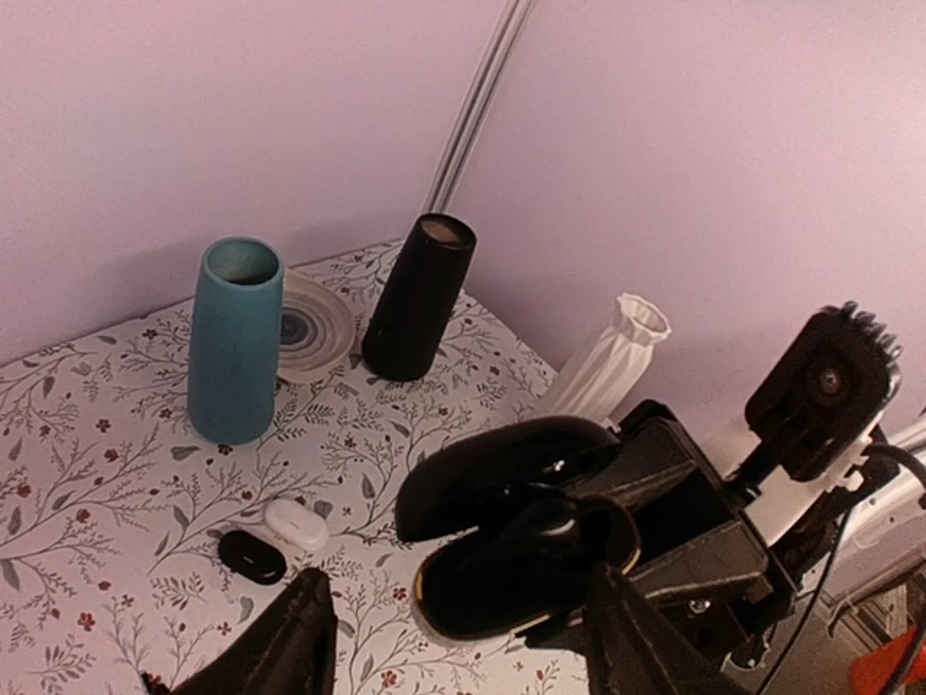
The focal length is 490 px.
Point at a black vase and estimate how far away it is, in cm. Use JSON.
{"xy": [413, 312], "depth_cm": 56.9}
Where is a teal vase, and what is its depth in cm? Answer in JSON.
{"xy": [242, 325], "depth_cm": 37.7}
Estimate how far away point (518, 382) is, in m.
0.726
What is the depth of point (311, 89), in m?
0.531
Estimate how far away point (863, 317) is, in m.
0.110
